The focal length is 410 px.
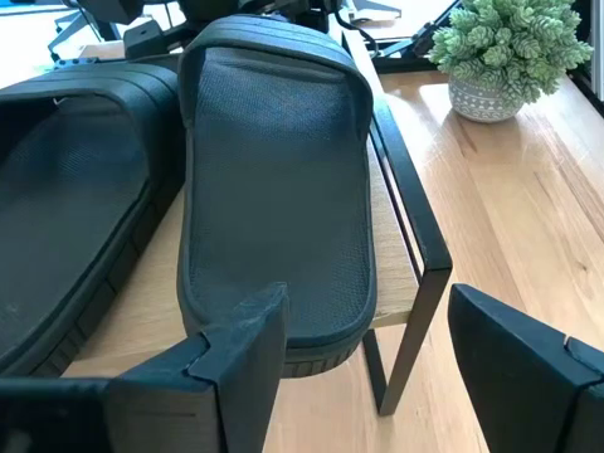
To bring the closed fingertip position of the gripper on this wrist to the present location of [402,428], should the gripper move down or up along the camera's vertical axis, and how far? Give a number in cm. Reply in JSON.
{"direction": "down", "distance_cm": 11.8}

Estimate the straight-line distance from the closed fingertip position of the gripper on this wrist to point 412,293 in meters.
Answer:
0.07

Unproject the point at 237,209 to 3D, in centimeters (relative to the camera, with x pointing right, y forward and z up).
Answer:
(-2.6, 17.2, 0.7)

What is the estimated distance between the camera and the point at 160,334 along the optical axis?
0.578 ft

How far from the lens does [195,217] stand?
0.546 ft

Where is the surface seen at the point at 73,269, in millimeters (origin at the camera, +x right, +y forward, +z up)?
(-93, 173, -18)

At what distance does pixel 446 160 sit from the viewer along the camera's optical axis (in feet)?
1.45

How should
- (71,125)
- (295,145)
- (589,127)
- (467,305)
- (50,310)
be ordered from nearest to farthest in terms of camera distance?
(467,305), (50,310), (295,145), (71,125), (589,127)

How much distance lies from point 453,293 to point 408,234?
75 millimetres

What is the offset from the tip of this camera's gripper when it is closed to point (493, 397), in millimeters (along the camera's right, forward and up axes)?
(20, -29, -14)

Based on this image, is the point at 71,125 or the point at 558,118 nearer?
the point at 71,125

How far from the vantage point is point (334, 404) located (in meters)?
0.29

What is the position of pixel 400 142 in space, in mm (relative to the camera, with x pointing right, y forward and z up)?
(49, 197, 41)

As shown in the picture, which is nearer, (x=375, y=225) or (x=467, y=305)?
(x=467, y=305)

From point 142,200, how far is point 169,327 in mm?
63

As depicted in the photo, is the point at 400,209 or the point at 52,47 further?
the point at 52,47

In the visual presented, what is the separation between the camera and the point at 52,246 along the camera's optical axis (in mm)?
184

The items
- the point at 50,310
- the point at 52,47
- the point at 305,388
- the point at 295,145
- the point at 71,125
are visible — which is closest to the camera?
the point at 50,310

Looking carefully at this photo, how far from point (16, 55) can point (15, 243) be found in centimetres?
306.5

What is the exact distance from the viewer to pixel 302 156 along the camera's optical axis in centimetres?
19.5

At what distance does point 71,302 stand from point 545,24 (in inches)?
17.70

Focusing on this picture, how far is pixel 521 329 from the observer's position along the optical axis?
0.244 feet

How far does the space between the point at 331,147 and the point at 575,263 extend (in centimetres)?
27.5

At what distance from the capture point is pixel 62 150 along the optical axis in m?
0.23

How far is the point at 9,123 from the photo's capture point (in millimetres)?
225

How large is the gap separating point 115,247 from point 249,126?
0.271 ft

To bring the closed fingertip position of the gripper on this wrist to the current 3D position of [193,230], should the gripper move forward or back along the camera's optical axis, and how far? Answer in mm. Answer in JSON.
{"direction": "forward", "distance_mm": 53}
